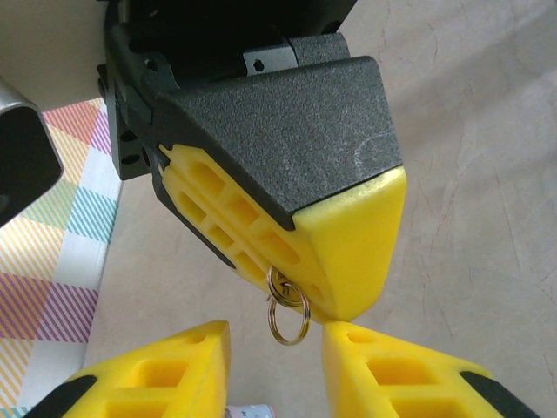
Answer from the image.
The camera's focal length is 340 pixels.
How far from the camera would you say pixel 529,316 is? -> 27.2 centimetres.
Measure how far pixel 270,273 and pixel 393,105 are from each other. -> 38.1 centimetres.
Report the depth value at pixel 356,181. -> 7.5 centimetres.
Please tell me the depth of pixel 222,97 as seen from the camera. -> 7.0 centimetres.
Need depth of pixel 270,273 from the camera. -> 9.2 centimetres.
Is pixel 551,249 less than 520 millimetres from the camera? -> Yes.
